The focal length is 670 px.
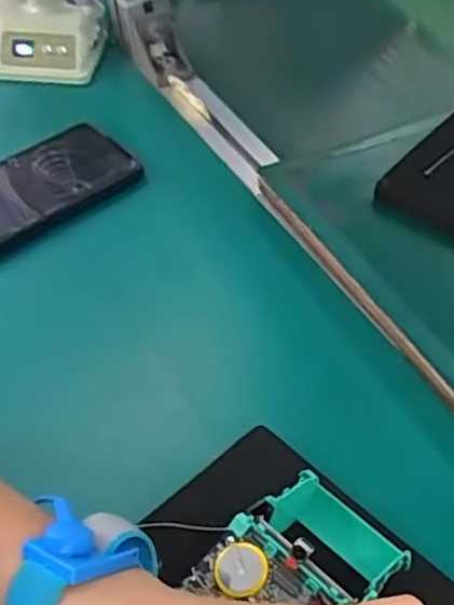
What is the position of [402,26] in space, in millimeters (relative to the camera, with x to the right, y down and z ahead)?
(199, -290, 814)

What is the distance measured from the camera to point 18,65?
659 mm

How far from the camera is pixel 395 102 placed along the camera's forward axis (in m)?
0.848

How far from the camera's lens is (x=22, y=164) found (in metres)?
0.732

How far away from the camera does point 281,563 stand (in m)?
0.278

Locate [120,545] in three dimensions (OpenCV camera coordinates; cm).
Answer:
(-3.9, 8.7, 23.2)

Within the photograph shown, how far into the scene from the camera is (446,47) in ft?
2.921

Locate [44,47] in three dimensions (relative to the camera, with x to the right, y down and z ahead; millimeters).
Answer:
(-146, -199, 651)

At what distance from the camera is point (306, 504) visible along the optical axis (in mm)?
332

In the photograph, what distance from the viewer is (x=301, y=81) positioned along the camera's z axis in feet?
2.659

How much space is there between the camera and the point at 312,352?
69.4 centimetres

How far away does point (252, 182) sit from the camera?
21.41 inches

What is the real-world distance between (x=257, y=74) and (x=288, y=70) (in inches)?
1.36

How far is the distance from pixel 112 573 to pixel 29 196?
1.959 ft
